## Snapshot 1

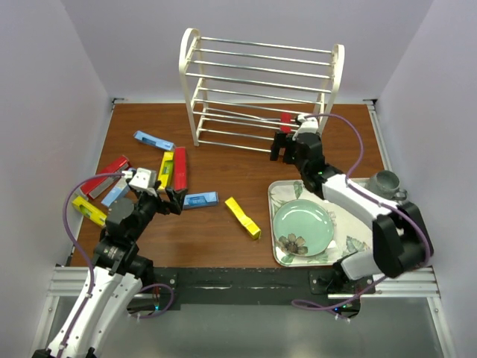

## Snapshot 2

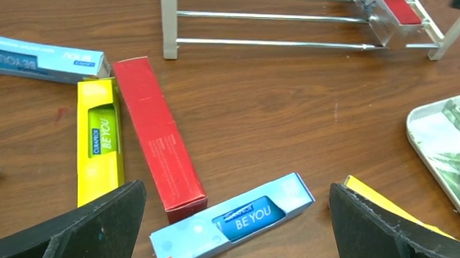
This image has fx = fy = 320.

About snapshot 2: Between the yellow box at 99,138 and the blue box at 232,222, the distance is 162mm.
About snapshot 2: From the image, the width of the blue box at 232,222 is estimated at 43mm.
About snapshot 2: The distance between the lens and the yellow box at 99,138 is 328mm.
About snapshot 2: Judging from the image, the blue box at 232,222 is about 161mm long.
